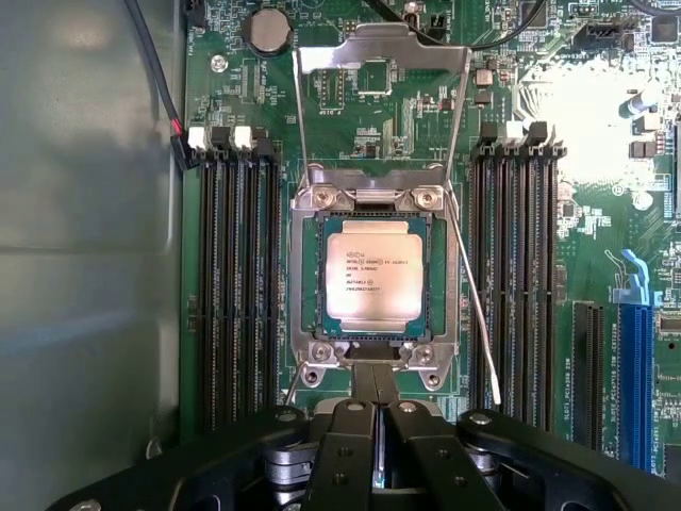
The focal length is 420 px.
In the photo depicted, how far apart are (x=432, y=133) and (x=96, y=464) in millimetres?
189

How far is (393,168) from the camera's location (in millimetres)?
193

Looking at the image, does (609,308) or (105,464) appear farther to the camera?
(609,308)

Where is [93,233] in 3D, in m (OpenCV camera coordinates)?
(-0.082, -0.009, 0.138)

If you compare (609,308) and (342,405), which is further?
(609,308)

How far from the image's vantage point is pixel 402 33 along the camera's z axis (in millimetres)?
140

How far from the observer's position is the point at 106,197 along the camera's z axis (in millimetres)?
145

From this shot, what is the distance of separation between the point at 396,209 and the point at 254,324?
0.084 meters

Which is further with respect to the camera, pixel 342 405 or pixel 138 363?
pixel 138 363

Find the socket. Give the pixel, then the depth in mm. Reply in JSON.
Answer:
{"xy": [299, 272], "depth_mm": 192}

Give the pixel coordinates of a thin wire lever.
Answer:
(479, 311)

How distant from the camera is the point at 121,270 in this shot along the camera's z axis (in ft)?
0.510

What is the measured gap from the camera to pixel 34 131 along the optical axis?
0.112 metres

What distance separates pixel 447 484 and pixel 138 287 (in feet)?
0.461

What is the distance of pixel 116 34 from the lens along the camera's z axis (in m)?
0.147

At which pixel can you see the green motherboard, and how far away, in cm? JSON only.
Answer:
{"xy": [512, 64], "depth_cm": 19.1}

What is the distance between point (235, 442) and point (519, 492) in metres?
0.064

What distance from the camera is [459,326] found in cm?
19.0

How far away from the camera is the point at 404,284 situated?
0.185 m

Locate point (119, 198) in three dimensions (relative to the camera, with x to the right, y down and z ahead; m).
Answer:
(-0.081, -0.023, 0.152)
